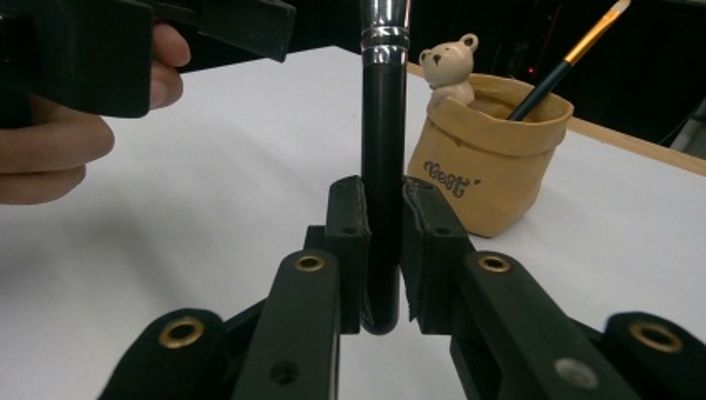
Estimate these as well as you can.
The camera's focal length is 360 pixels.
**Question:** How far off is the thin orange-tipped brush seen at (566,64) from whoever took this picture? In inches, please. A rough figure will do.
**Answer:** Around 8 inches.

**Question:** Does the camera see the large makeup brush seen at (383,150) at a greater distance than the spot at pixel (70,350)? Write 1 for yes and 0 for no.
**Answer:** 0

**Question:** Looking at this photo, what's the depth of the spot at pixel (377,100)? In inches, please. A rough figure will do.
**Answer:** It's roughly 3 inches from the lens.

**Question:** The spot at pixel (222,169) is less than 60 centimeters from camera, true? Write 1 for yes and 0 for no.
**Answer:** 1

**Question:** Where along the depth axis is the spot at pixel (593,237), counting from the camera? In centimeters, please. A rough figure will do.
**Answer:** Roughly 23 centimeters from the viewpoint.

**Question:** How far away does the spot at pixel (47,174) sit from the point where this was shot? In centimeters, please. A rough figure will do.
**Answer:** I'd estimate 15 centimeters.

